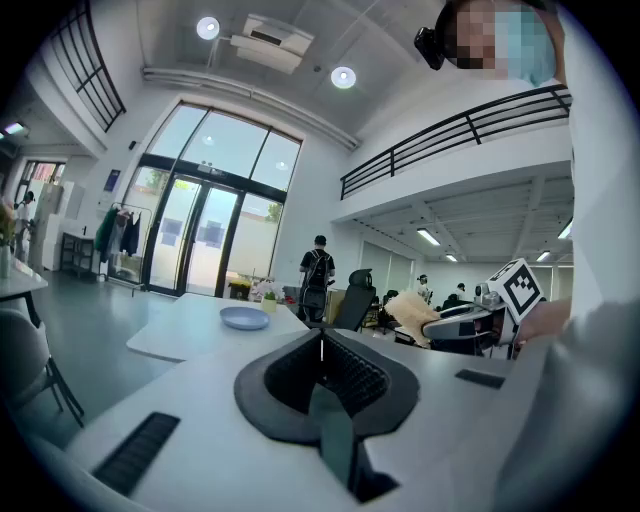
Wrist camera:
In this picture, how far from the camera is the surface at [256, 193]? 310.8 centimeters
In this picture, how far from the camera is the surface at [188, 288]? 238.5 centimeters
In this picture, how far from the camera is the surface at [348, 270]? 389.4 centimeters
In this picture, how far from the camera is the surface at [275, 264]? 301.2 centimeters
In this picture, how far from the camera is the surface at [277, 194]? 330.9 centimeters
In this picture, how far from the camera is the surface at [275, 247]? 315.3 centimeters
